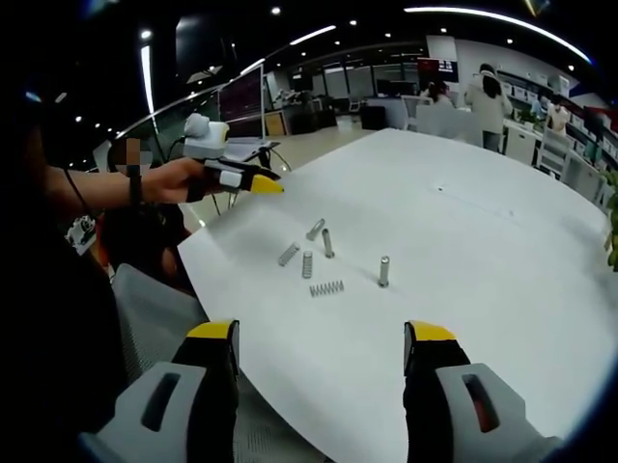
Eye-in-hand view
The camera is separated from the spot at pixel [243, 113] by 20.9 inches.
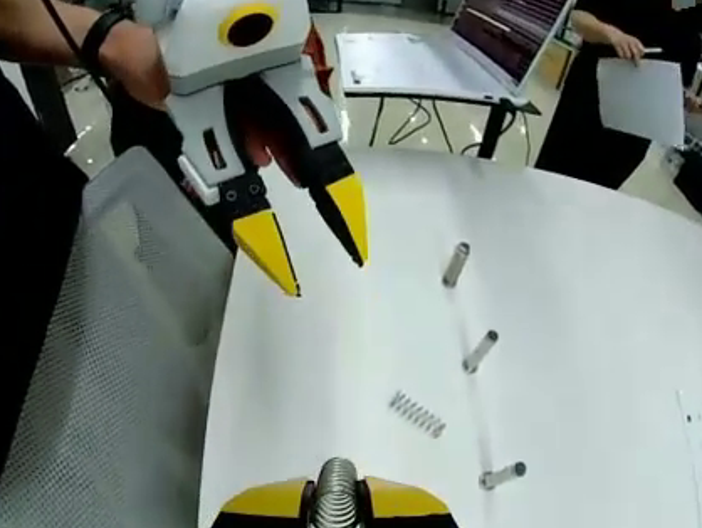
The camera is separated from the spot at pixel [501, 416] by 11.1 inches.
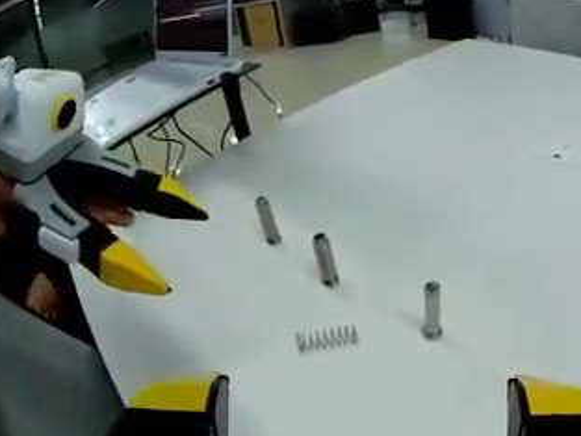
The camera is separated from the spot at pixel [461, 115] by 23.8 inches.
